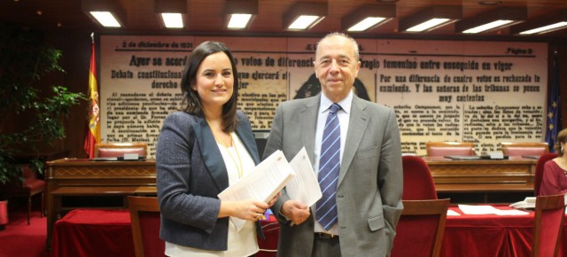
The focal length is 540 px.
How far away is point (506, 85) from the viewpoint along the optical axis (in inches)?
367

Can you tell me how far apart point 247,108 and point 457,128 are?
11.7ft

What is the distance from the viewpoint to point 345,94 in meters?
2.20

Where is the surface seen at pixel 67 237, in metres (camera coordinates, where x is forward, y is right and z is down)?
(3.43, -1.36, 0.69)

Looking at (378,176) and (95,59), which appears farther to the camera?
(95,59)

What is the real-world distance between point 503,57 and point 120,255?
25.7ft

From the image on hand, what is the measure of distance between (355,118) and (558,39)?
8.64 m

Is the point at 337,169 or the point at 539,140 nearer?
the point at 337,169

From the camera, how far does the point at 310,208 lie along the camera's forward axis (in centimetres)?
211

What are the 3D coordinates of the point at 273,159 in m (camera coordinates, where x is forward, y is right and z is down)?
(1.86, -0.03, 0.10)

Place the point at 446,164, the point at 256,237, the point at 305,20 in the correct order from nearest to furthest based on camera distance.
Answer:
1. the point at 256,237
2. the point at 446,164
3. the point at 305,20

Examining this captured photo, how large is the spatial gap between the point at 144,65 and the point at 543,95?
6.76 m

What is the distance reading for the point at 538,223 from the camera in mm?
3047

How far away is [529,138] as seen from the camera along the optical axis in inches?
369

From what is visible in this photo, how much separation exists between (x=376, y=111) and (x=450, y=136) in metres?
7.43

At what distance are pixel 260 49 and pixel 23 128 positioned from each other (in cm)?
400

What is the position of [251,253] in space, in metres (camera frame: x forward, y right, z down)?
(1.99, -0.12, 0.46)

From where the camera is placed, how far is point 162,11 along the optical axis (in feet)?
20.3

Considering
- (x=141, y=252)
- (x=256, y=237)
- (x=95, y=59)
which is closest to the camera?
(x=256, y=237)

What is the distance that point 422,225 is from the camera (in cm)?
298

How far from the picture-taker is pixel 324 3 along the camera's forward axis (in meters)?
6.38

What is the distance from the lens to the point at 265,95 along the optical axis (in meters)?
8.72
